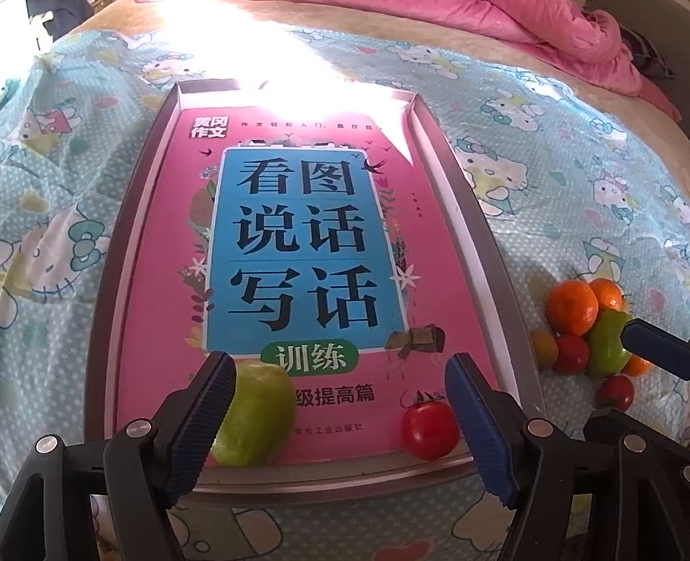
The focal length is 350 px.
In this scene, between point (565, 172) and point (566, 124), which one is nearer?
point (565, 172)

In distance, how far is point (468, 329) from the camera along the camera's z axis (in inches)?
7.97

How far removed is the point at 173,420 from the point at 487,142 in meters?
0.375

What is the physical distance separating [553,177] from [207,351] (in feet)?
1.225

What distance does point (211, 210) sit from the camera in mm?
214

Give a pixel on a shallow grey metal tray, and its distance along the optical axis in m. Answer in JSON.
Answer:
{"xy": [463, 212], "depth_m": 0.232}

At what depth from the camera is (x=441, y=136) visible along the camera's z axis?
0.840ft

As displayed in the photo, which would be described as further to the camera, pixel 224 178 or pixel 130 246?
pixel 224 178

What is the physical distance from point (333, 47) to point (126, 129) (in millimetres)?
296

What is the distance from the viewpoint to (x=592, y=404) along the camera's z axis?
0.644 feet

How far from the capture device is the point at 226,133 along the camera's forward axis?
0.255 meters

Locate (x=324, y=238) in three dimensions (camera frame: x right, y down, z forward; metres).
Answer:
(-0.013, -0.026, 0.218)

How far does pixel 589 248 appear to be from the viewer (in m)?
0.279

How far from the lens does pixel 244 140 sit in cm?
25.5

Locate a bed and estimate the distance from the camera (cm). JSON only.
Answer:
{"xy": [605, 195], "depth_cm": 33.7}

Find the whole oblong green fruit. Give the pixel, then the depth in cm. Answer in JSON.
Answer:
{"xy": [254, 413], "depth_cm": 12.7}

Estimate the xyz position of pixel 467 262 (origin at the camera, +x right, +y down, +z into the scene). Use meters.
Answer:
(0.082, -0.012, 0.225)

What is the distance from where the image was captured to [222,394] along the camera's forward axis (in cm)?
10.1

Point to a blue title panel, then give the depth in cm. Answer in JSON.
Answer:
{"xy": [305, 240], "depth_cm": 21.4}

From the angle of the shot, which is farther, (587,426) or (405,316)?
(405,316)

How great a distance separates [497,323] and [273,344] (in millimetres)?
130
